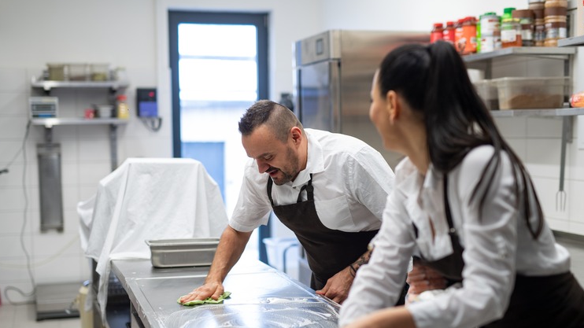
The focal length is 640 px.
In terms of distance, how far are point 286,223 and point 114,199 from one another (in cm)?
112

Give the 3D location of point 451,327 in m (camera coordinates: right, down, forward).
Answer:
(0.25, 0.26, 1.01)

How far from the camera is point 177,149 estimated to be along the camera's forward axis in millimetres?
5567

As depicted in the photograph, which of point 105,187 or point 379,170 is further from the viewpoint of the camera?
point 105,187

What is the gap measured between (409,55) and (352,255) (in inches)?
48.4

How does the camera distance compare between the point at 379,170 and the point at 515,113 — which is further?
the point at 515,113

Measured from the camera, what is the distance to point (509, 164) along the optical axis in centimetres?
102

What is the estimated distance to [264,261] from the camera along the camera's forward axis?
18.9 feet

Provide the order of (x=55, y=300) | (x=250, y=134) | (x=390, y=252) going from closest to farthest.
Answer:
(x=390, y=252), (x=250, y=134), (x=55, y=300)

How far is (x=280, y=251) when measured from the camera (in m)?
5.17

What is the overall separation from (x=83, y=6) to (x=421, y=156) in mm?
4633

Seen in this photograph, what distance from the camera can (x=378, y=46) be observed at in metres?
4.08

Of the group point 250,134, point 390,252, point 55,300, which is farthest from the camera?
point 55,300

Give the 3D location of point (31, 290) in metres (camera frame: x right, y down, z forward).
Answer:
(-2.08, 1.01, 5.16)

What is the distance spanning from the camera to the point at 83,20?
5.18 m

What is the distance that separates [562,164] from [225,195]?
330 cm

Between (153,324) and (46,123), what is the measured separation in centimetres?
350

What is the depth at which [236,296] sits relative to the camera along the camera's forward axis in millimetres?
2095

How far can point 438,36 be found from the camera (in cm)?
343

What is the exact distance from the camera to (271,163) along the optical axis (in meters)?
2.11

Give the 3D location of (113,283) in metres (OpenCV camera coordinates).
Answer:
(-0.89, 0.60, 3.23)

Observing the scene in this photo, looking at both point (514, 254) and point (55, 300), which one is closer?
point (514, 254)

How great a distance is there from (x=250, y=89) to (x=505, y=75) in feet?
9.23
